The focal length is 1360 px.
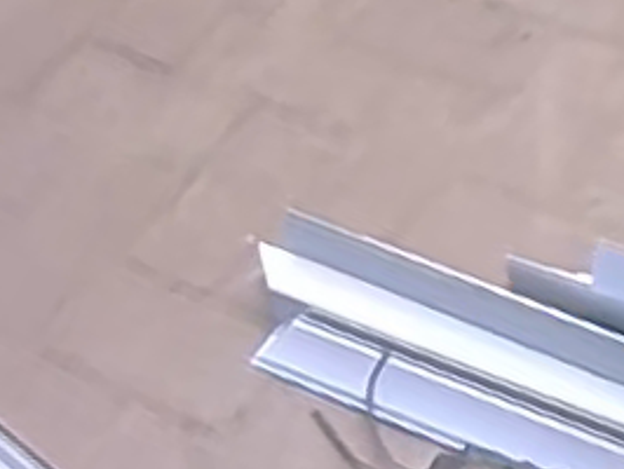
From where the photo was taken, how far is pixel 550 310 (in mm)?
1057

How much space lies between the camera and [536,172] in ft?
3.694

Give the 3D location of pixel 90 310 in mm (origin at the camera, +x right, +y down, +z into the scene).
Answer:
(-183, 64, 1161)

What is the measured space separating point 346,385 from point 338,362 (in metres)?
0.020

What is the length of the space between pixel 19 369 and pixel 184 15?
419mm

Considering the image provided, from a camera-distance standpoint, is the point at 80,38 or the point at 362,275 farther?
the point at 80,38

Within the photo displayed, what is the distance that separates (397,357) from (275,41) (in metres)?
0.416

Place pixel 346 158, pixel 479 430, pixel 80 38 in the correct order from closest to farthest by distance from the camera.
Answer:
pixel 479 430
pixel 346 158
pixel 80 38

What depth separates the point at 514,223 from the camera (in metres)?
1.108

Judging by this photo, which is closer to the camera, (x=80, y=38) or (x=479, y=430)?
(x=479, y=430)

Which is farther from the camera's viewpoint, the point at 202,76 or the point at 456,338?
the point at 202,76

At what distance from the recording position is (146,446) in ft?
3.457

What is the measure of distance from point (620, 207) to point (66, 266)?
0.474m

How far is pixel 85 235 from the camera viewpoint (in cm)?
121.4

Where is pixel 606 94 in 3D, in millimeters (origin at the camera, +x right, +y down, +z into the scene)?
(252, -120, 1147)

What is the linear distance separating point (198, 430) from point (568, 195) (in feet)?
1.159

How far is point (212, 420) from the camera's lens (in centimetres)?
105.9

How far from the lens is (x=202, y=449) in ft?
3.411

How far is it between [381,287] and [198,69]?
1.187 feet

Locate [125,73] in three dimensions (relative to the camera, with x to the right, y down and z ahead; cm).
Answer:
(-17.7, -15.4, 133.7)

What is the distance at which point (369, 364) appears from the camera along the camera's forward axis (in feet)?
3.349

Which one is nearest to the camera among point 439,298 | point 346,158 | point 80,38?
point 439,298

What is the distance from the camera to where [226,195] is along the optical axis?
1.209 m
